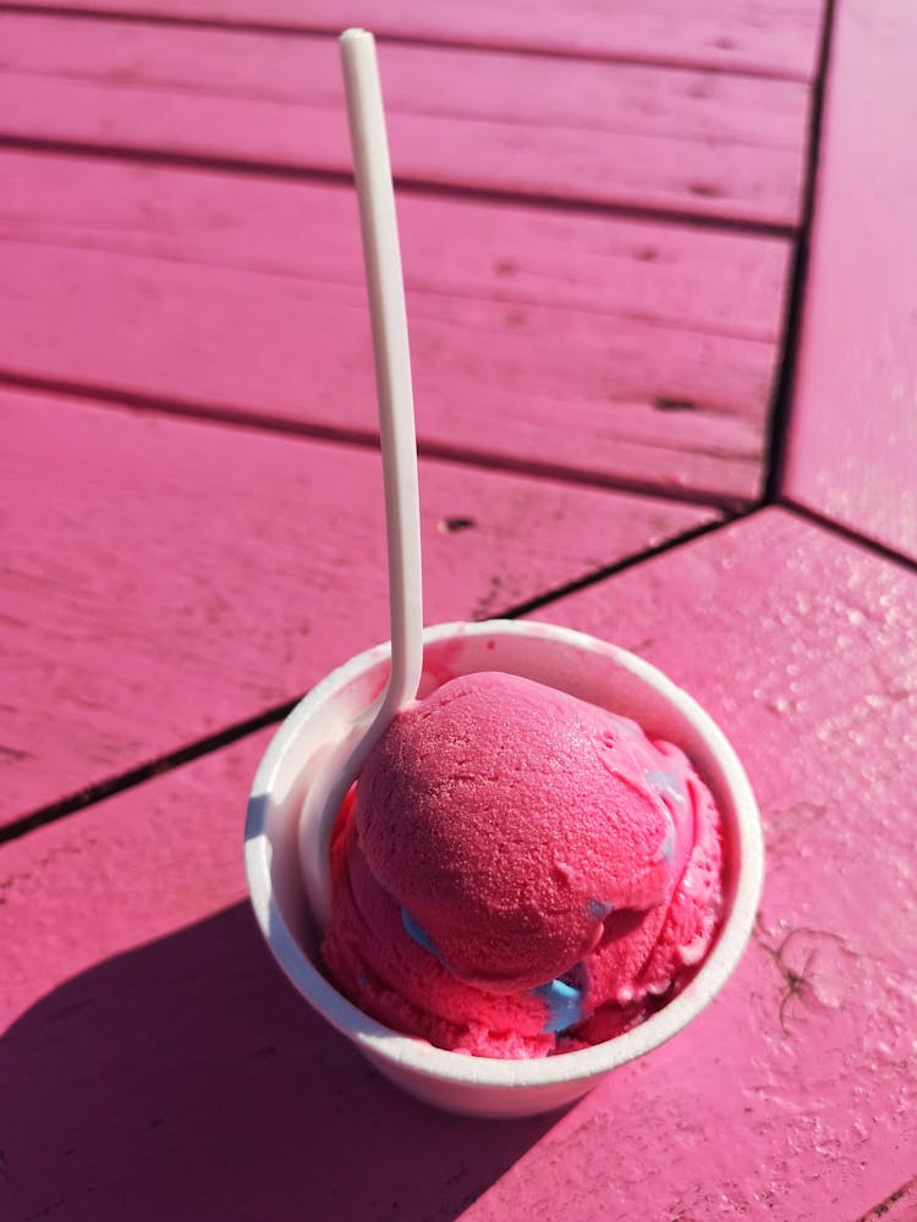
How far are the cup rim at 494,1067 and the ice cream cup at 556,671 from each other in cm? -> 8.2 centimetres
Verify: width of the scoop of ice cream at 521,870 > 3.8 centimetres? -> Yes
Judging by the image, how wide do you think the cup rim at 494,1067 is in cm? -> 8.5 centimetres
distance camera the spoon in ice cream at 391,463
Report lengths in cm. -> 25.5 centimetres
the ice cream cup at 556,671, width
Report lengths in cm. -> 9.0 centimetres
